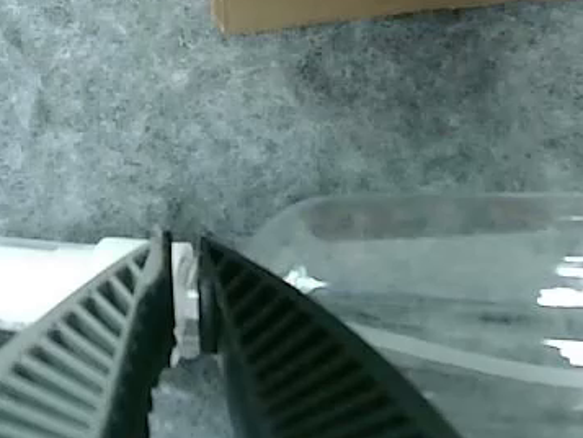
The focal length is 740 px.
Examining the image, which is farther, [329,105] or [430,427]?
[329,105]

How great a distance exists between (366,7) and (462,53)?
0.023m

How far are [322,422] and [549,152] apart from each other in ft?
0.271

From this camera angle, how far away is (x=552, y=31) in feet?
0.495

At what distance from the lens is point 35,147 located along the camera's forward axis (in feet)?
0.486

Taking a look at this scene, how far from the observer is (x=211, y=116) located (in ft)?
0.488

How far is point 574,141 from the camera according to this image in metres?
0.148

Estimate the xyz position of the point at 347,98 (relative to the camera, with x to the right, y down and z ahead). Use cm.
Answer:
(1.1, -2.4, 14.9)

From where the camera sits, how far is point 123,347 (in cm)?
10.2

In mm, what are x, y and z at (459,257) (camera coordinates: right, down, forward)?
(31, 7, 140)

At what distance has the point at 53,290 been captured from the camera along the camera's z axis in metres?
0.129

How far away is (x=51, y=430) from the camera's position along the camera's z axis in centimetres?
8.9

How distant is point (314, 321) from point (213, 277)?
0.068ft

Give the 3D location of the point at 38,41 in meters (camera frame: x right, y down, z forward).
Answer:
(-0.053, -0.037, 0.151)

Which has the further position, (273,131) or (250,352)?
(273,131)

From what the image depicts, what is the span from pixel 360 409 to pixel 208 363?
5.6 centimetres

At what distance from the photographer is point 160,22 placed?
152 millimetres

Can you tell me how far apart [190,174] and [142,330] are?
1.85 inches

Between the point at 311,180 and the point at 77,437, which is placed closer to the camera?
the point at 77,437

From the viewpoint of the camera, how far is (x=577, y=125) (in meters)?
0.149

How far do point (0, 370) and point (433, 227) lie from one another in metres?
0.083
